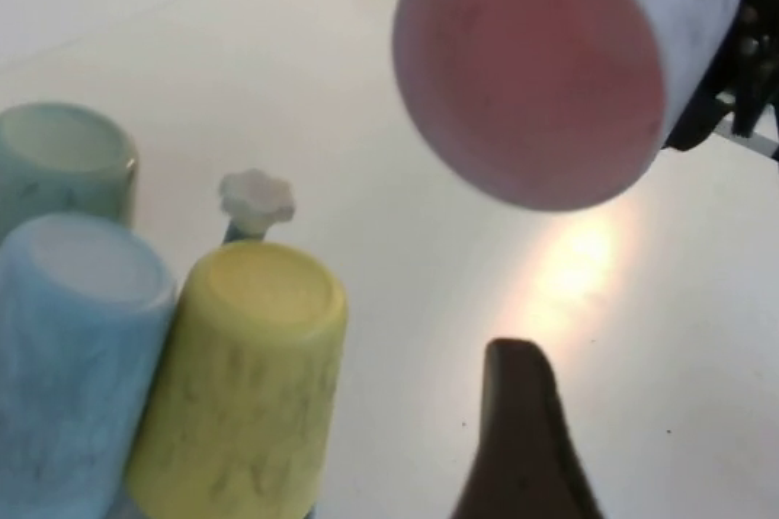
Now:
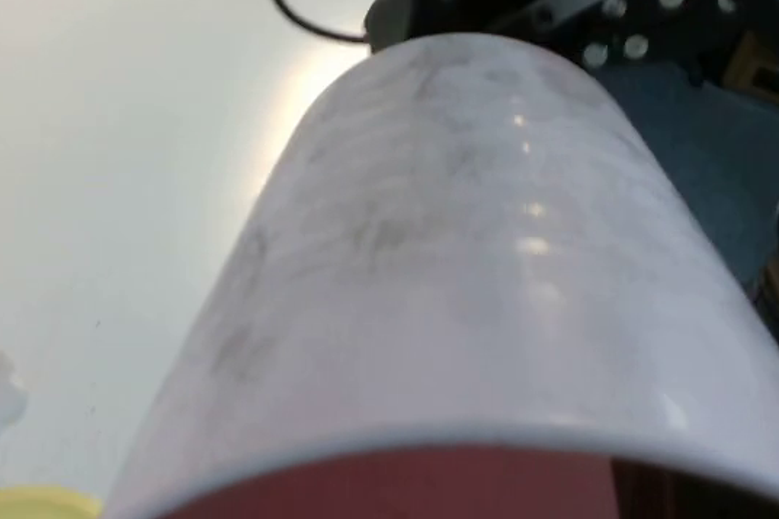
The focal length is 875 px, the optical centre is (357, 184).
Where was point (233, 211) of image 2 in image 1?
[475, 244]
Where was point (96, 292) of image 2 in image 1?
[357, 270]
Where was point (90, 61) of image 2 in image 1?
[384, 126]
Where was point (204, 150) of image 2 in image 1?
[460, 199]
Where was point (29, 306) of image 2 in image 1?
hidden
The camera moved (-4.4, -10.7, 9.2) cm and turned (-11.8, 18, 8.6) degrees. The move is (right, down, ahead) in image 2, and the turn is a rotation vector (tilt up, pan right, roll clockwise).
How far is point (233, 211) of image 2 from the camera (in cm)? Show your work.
Same point in image 1: (475, 244)
Lens distortion: small
With the camera's turn undone = (475, 244) rotated by (11.8, -18, -8.6) degrees = (191, 64)
Parallax in y = 64 - 211 = -147 px
Pixels from centre = 64 - 184 = -120 px
Depth = (focal length * move down - pixels from centre * move ahead) / parallax = (875 * (-10.7) - (-120) * 9.2) / (-147) = (-9362.5 - (-1104)) / (-147) = -8258.5 / (-147) = 56.2 cm
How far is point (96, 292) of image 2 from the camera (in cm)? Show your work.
Same point in image 1: (357, 270)
Lens distortion: small
With the camera's turn undone = (357, 270) rotated by (11.8, -18, -8.6) degrees = (72, 109)
Parallax in y = 109 - 292 = -183 px
Pixels from centre = 109 - 184 = -75 px
Depth = (focal length * move down - pixels from centre * move ahead) / parallax = (875 * (-10.7) - (-75) * 9.2) / (-183) = (-9362.5 - (-690)) / (-183) = -8672.5 / (-183) = 47.4 cm
